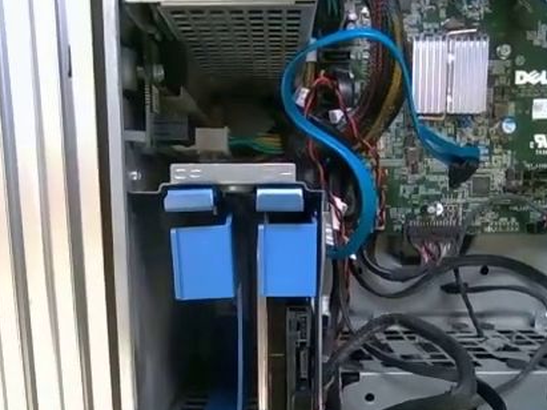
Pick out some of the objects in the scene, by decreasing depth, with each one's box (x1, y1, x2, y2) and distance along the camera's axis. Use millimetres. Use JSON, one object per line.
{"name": "black cable", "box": [358, 234, 387, 278], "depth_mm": 327}
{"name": "silver heatsink", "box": [411, 35, 490, 114], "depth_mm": 305}

